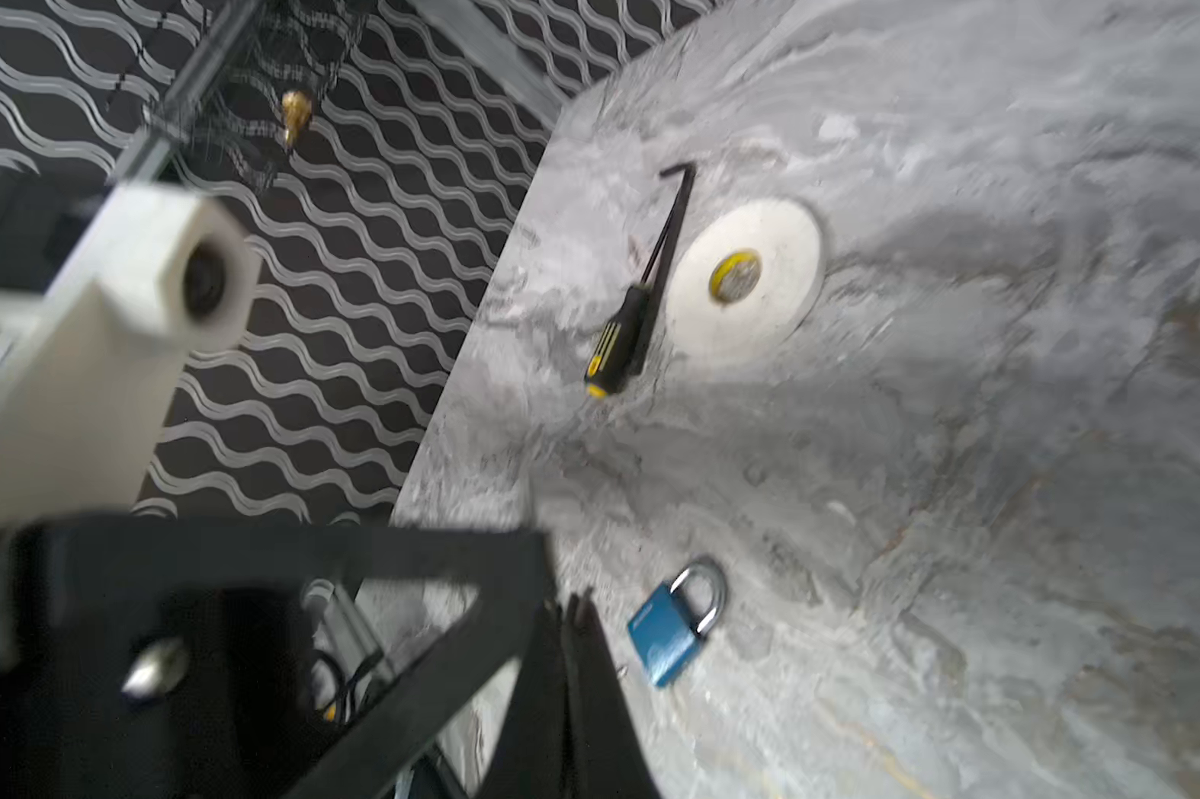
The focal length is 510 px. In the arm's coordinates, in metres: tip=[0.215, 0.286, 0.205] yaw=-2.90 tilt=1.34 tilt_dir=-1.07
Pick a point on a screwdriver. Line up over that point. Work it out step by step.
Screwdriver: pixel (619, 352)
Where the gripper would land: (943, 740)
Gap right in the image ~ -0.112 m
Gap up in the image ~ 0.240 m
Image right, in the arm's axes = (cos(yaw), sin(yaw)) = (cos(-2.90), sin(-2.90)) = (-0.971, -0.239)
Image up, in the arm's axes = (-sin(yaw), cos(yaw)) = (0.239, -0.971)
Move = gap right * image right + gap up * image up = -0.112 * (-0.971, -0.239) + 0.240 * (0.239, -0.971) = (0.166, -0.206) m
New position = tip + move = (0.215, 0.286) + (0.166, -0.206) = (0.381, 0.080) m
Length of the move = sqrt(0.166**2 + (-0.206)**2) = 0.265 m
Lined up before moving (within 0.02 m)? 0.265 >= 0.02, so no
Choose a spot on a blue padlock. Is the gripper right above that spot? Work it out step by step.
Blue padlock: pixel (665, 634)
Where the gripper would land: (943, 740)
Gap right in the image ~ -0.111 m
Gap up in the image ~ 0.053 m
Image right, in the arm's axes = (cos(yaw), sin(yaw)) = (cos(-2.90), sin(-2.90)) = (-0.971, -0.239)
Image up, in the arm's axes = (-sin(yaw), cos(yaw)) = (0.239, -0.971)
Move = gap right * image right + gap up * image up = -0.111 * (-0.971, -0.239) + 0.053 * (0.239, -0.971) = (0.120, -0.025) m
New position = tip + move = (0.215, 0.286) + (0.120, -0.025) = (0.335, 0.261) m
Length of the move = sqrt(0.120**2 + (-0.025)**2) = 0.123 m
Lined up (within 0.02 m)? 0.123 >= 0.02, so no
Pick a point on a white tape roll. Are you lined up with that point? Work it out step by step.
White tape roll: pixel (746, 276)
Where the gripper would land: (943, 740)
Gap right in the image ~ -0.006 m
Gap up in the image ~ 0.249 m
Image right, in the arm's axes = (cos(yaw), sin(yaw)) = (cos(-2.90), sin(-2.90)) = (-0.971, -0.239)
Image up, in the arm's axes = (-sin(yaw), cos(yaw)) = (0.239, -0.971)
Move = gap right * image right + gap up * image up = -0.006 * (-0.971, -0.239) + 0.249 * (0.239, -0.971) = (0.065, -0.240) m
New position = tip + move = (0.215, 0.286) + (0.065, -0.240) = (0.280, 0.046) m
Length of the move = sqrt(0.065**2 + (-0.240)**2) = 0.249 m
Lined up (within 0.02 m)? 0.249 >= 0.02, so no
